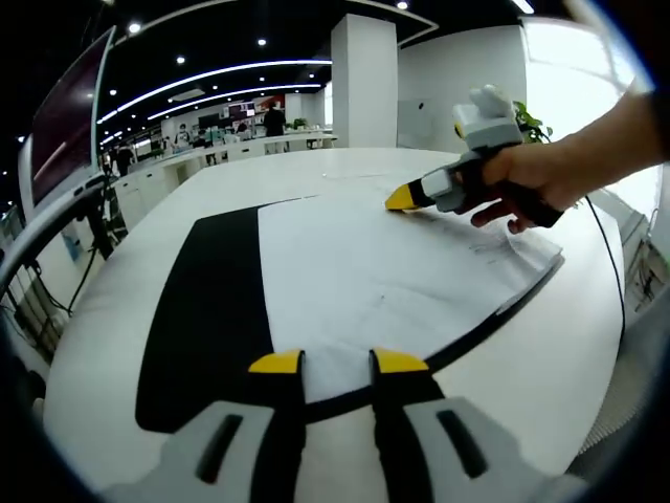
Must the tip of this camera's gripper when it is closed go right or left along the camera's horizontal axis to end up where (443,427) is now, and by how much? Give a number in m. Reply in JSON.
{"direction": "right", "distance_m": 0.029}

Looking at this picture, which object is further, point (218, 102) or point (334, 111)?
point (218, 102)

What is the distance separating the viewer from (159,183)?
1673 mm

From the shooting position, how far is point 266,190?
41.8 cm

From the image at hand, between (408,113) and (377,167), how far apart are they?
3.199 m

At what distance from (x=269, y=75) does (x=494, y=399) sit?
23.622 feet

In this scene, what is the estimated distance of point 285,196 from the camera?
1.219 feet

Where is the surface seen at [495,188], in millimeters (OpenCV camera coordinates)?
(177, -71, 193)

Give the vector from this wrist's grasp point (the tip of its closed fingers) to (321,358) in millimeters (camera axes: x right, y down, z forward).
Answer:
(-13, 5, 3)

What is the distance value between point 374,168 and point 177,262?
0.520 m

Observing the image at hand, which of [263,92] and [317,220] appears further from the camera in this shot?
[263,92]

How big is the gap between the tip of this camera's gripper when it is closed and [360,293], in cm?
5.6

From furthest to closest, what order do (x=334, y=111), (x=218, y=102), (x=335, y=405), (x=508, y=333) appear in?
(x=218, y=102) > (x=334, y=111) > (x=508, y=333) > (x=335, y=405)

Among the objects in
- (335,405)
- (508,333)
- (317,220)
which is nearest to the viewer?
(335,405)

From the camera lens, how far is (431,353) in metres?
0.116

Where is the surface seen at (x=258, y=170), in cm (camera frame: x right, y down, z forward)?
(-24.3, -24.7, 61.1)

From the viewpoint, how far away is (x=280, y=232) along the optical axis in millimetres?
254

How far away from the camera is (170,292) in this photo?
165mm

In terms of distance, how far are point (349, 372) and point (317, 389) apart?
20 mm

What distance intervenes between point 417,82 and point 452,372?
3970 millimetres

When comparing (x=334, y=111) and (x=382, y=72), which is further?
(x=334, y=111)

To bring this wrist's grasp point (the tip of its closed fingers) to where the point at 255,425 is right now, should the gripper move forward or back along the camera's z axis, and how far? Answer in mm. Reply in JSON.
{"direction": "back", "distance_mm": 72}

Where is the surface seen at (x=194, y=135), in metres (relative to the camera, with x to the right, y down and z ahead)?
(-3.764, -3.031, 4.298)

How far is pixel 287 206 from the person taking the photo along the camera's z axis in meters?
0.322

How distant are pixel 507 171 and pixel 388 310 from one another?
17.6cm

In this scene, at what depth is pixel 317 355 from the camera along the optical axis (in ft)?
0.396

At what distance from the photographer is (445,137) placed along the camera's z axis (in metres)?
2.532
